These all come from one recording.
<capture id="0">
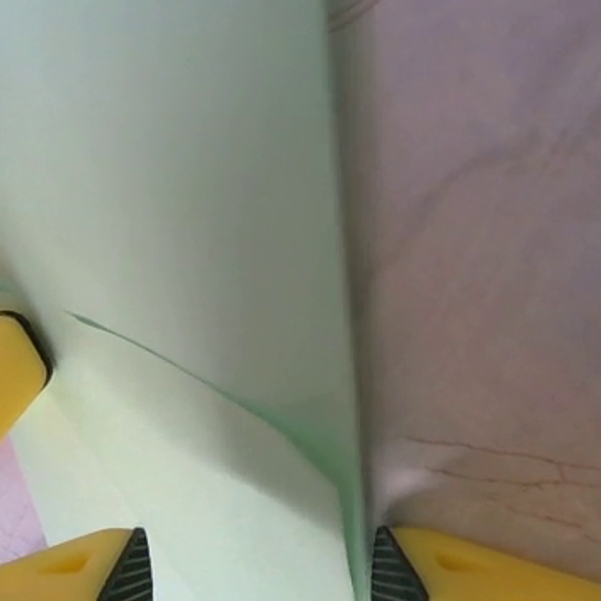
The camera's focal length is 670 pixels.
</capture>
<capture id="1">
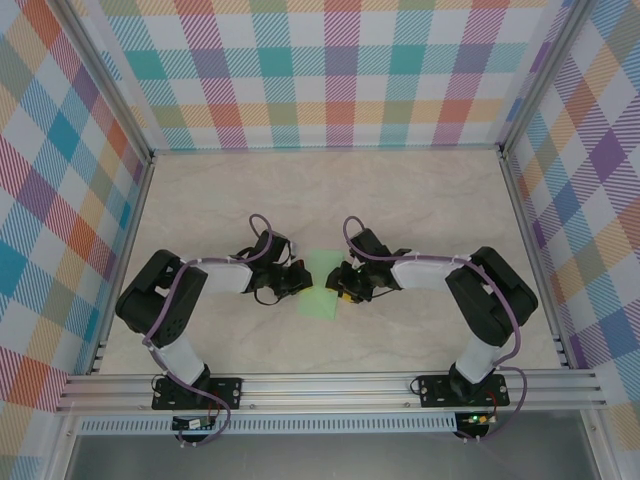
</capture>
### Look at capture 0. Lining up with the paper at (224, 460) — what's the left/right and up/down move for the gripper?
left 6 mm, up 2 mm

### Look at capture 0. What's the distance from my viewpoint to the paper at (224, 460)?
approximately 109 mm

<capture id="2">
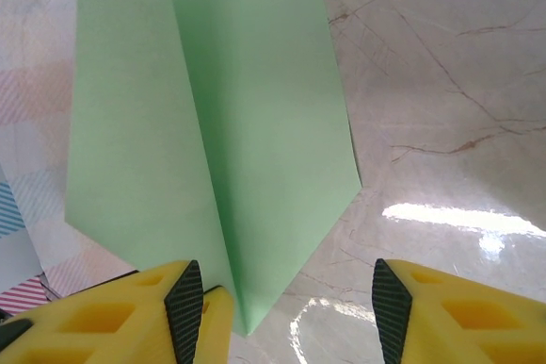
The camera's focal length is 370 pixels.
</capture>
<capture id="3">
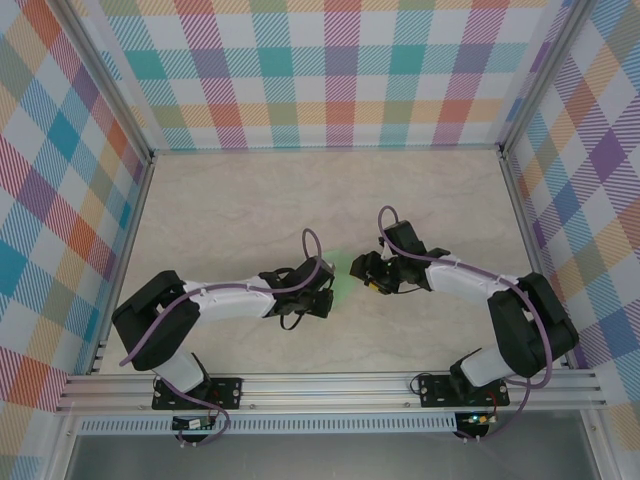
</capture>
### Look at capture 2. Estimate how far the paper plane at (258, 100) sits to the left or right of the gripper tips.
left 11 mm

